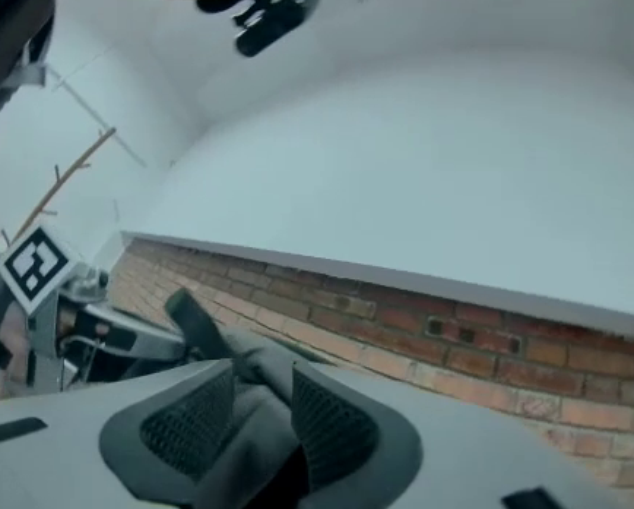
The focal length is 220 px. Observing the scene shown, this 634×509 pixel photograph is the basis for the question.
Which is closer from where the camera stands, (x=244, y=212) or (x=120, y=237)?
(x=244, y=212)

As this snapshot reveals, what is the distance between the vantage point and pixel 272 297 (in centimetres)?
72.3

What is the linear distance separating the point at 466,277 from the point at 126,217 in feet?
8.197

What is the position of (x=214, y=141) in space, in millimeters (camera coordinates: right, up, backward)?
(-901, 1062, -1764)

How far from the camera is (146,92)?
5.198 ft

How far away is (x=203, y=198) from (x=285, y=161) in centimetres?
49.8

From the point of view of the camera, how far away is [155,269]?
110.4cm

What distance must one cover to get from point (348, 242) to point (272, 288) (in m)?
0.319

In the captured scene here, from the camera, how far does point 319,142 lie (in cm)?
96.1

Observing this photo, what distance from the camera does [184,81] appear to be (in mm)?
1844

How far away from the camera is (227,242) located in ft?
2.502

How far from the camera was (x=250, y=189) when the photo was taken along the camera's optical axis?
0.932 m

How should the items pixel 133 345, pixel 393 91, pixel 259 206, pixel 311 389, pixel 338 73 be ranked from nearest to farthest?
pixel 311 389 → pixel 133 345 → pixel 259 206 → pixel 393 91 → pixel 338 73

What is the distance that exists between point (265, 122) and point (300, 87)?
621mm

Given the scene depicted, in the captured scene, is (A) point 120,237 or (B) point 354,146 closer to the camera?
(B) point 354,146

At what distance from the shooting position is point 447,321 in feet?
1.703

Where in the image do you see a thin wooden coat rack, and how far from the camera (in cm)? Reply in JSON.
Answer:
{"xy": [66, 176], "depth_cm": 58.9}

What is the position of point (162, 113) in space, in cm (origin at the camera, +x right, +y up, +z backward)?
(-158.1, 158.0, -179.6)
